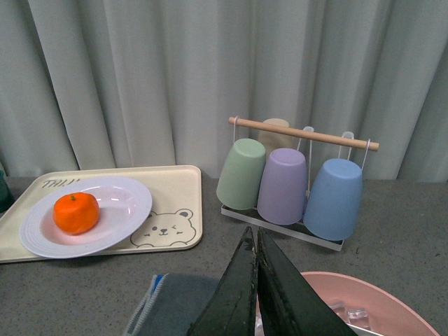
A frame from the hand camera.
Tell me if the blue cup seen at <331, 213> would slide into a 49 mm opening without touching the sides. no
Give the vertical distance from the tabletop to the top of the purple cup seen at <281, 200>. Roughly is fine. 166 mm
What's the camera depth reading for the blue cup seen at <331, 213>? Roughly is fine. 396 mm
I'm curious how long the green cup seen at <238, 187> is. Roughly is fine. 121 mm
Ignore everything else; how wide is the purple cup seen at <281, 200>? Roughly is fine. 68 mm
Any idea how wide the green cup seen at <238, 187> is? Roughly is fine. 65 mm
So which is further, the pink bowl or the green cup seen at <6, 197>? the green cup
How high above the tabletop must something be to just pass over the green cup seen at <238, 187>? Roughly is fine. 165 mm
